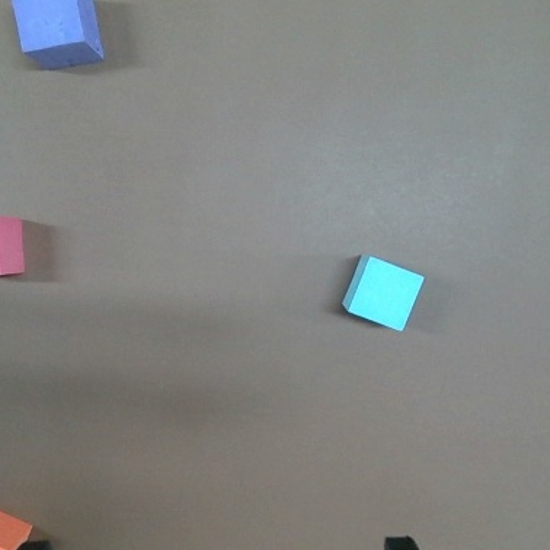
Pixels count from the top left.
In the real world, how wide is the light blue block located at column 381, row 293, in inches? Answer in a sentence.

The true width of the light blue block located at column 381, row 293 is 2.6 in.

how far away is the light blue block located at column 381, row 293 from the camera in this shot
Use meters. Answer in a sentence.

In this image, the depth of the light blue block located at column 381, row 293 is roughly 0.559 m.

